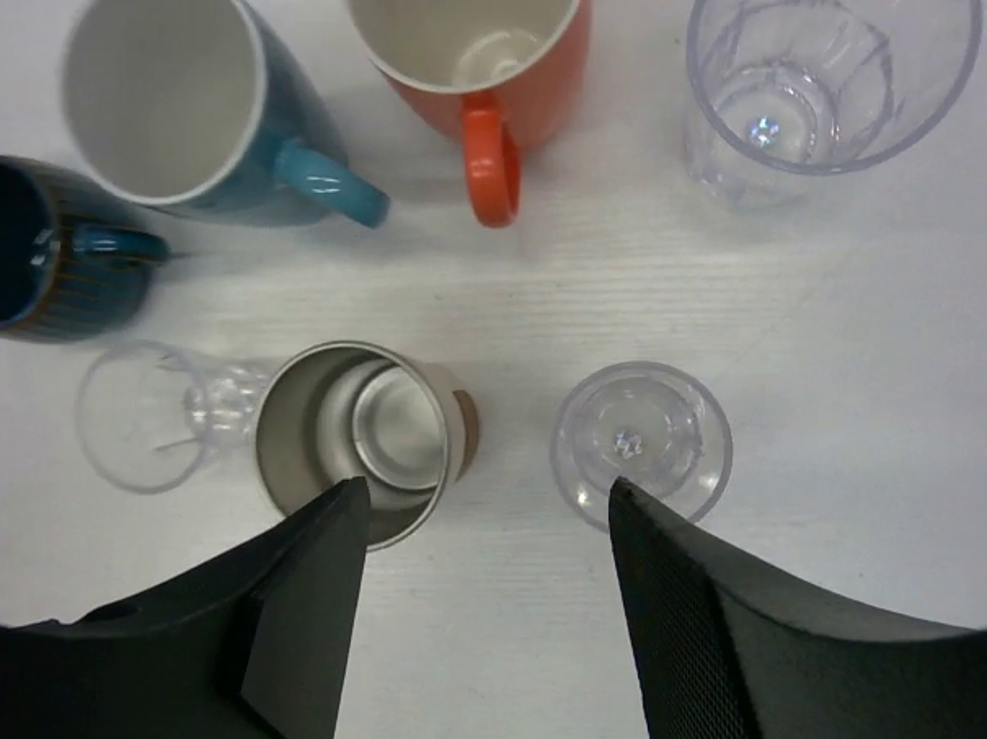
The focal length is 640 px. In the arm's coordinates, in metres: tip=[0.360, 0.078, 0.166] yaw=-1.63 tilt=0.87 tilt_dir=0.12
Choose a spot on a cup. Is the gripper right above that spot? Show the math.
Cup: pixel (193, 115)
Going straight down, the gripper lands at: (554, 431)
Error right in the image: about -0.138 m
Error up in the image: about 0.130 m
Image right, in the arm's axes = (cos(yaw), sin(yaw)) = (cos(-1.63), sin(-1.63)) = (-0.059, -0.998)
Image up, in the arm's axes = (-sin(yaw), cos(yaw)) = (0.998, -0.059)
Move = error right * image right + error up * image up = -0.138 * (-0.059, -0.998) + 0.130 * (0.998, -0.059) = (0.138, 0.130) m
Goal = tip + move = (0.360, 0.078) + (0.138, 0.130) = (0.498, 0.208) m
Distance to move = sqrt(0.138^2 + 0.130^2) = 0.190 m
Lined up (within 0.02 m)? 0.190 >= 0.02, so no
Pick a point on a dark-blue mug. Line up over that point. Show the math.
Dark-blue mug: pixel (56, 260)
Going straight down, the gripper lands at: (554, 431)
Error right in the image: about -0.209 m
Error up in the image: about 0.076 m
Image right, in the arm's axes = (cos(yaw), sin(yaw)) = (cos(-1.63), sin(-1.63)) = (-0.059, -0.998)
Image up, in the arm's axes = (-sin(yaw), cos(yaw)) = (0.998, -0.059)
Move = error right * image right + error up * image up = -0.209 * (-0.059, -0.998) + 0.076 * (0.998, -0.059) = (0.088, 0.204) m
Goal = tip + move = (0.360, 0.078) + (0.088, 0.204) = (0.448, 0.282) m
Distance to move = sqrt(0.088^2 + 0.204^2) = 0.222 m
Lined up to begin with (within 0.02 m)? 0.222 >= 0.02, so no
